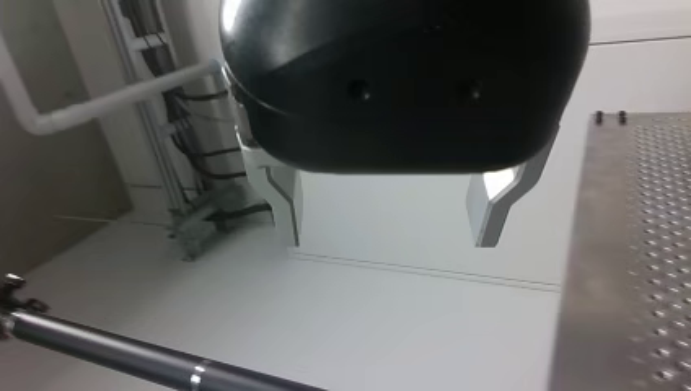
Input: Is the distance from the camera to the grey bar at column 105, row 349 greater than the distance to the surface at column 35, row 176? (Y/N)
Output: N
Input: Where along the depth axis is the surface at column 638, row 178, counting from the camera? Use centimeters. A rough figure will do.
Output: 54
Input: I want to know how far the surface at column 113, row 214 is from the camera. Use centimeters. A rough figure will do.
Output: 244
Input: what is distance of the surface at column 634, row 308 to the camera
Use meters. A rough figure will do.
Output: 0.35
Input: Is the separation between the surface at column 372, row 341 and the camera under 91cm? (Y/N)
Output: N
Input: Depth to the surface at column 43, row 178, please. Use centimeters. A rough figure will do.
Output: 214
